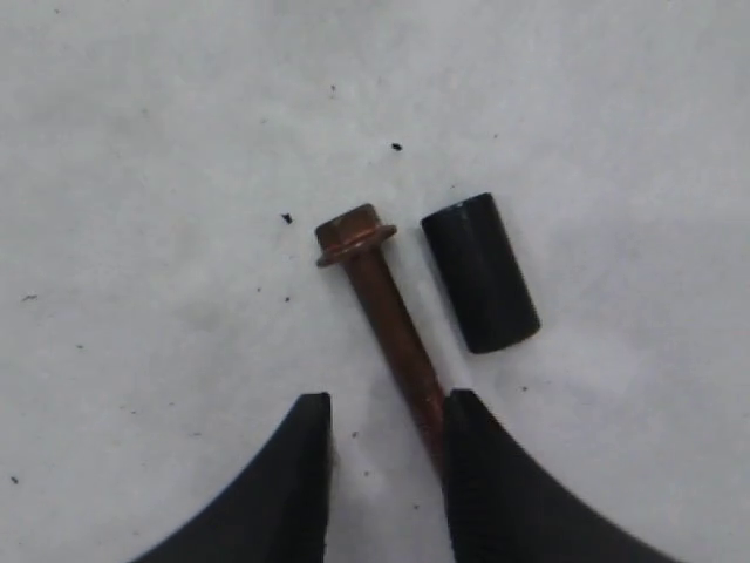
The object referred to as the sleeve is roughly 3 cm long.
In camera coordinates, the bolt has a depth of 13 cm.
